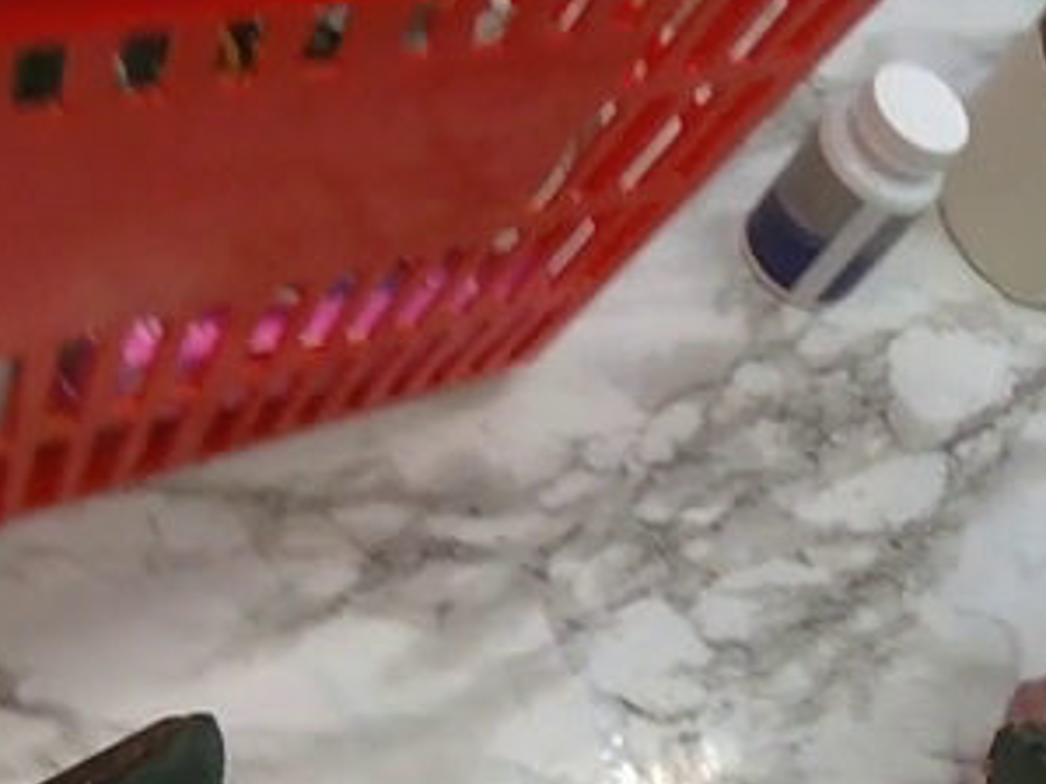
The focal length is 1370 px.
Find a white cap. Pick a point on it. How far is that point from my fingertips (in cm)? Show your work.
Where the fingertips would meet: pixel (601, 753), depth: about 14.9 cm
White cap: pixel (911, 124), depth: about 45.7 cm
Ahead = object depth - fingertip depth = 45.7 - 14.9 = 30.8 cm
Right of the fingertips: about 9.0 cm
Down from the fingertips: about -17.1 cm
Distance = sqrt(ahead^2 + right^2 + down^2) = sqrt(30.8^2 + 9.0^2 + (-17.1)^2) = 36.4 cm
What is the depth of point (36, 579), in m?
0.36
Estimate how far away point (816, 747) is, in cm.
44.5
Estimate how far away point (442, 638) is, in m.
0.41
